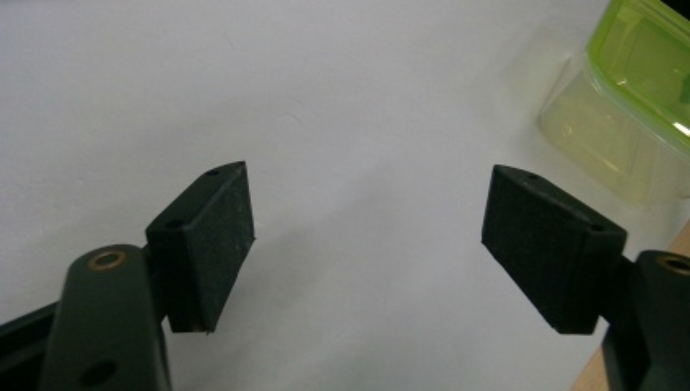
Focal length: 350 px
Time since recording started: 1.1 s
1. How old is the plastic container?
Can't tell from the photo.
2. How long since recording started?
1.1 s
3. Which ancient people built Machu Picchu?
The Inca
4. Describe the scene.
Two black gripper fingers reach in from the lower left and right over a plain, pale surface. A clear plastic container with a green lid sits at the upper right, partly out of view. A bit of tan surface shows at the lower right edge.
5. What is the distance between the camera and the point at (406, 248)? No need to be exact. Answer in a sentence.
The camera depth at the point at (406, 248) is 6 inches.
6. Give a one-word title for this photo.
Gripper
